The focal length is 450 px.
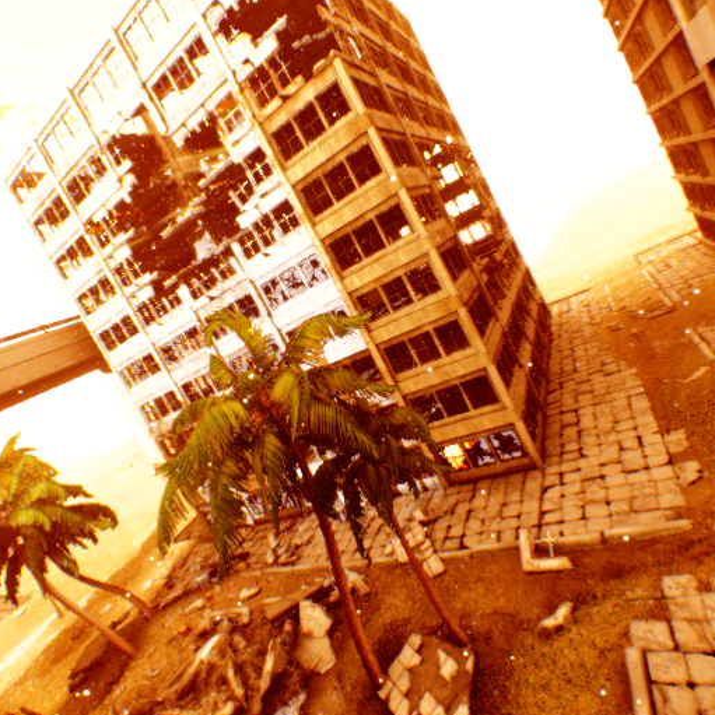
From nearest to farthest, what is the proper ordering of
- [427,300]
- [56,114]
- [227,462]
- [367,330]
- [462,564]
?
[227,462]
[462,564]
[427,300]
[367,330]
[56,114]

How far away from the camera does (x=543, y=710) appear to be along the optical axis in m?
11.8

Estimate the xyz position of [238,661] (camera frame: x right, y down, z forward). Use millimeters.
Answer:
(-4564, 11447, 17432)

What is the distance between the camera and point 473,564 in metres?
18.6

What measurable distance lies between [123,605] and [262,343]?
31.1 meters

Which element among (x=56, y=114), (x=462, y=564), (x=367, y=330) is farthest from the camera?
(x=56, y=114)

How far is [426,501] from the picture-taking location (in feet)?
80.1

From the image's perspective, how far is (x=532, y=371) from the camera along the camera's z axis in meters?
28.9

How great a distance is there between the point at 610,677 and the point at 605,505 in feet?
24.3

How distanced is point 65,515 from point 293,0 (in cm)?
3059

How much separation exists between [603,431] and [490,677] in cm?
1345

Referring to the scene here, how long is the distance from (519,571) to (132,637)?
23125 mm

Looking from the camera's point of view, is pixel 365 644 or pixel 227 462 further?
pixel 365 644

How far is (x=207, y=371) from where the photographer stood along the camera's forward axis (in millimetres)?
28717

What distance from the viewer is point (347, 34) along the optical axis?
70.7 feet

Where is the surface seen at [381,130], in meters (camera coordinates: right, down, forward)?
(1.07, -10.66, 20.48)

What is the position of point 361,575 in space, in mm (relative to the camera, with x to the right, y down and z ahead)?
(121, 9904, 21109)

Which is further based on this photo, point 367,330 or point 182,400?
point 182,400

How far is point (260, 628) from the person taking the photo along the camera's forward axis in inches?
801

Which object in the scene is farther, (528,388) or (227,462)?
(528,388)

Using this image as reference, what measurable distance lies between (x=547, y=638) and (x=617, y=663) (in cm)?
213

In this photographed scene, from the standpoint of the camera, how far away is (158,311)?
36.9 m

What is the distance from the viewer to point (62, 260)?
103 feet
